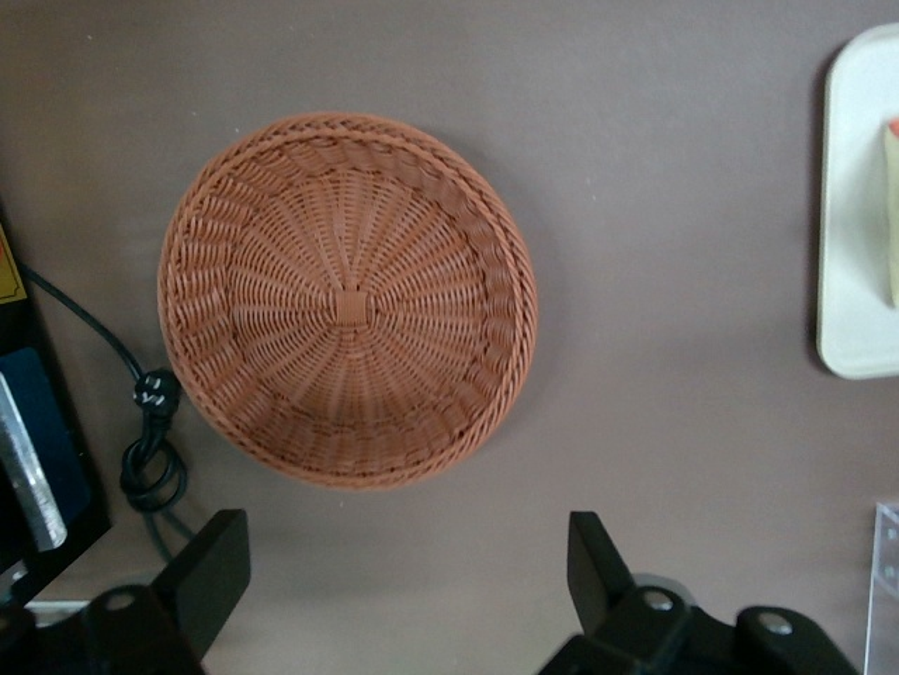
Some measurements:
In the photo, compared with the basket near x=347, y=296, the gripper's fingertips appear lower.
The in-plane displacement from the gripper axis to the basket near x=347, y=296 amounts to 0.074 m to the left and 0.044 m up.
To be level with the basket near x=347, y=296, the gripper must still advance 0.303 m.
